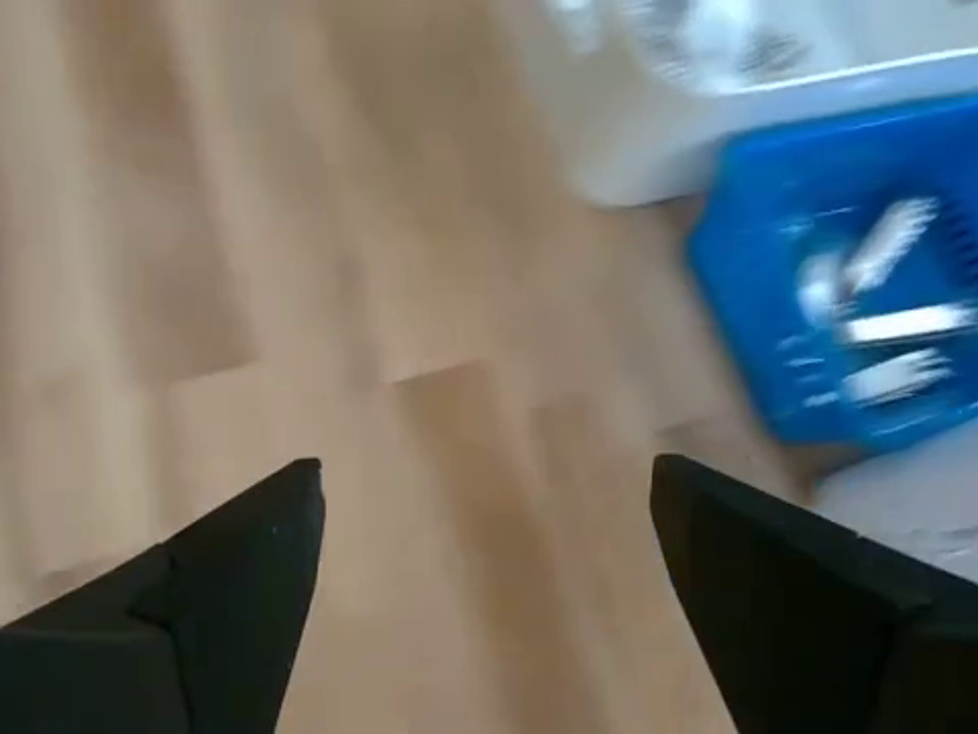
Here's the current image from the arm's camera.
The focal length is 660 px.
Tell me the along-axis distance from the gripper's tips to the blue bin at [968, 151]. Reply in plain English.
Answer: Around 198 mm to go.
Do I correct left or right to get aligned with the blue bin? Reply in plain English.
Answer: Right, judging by the image.
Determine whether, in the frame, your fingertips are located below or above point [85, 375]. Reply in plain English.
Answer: In the frame, the fingertips are below point [85, 375].
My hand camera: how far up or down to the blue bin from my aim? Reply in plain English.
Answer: Go 44 mm up.
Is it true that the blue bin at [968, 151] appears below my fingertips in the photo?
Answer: No.
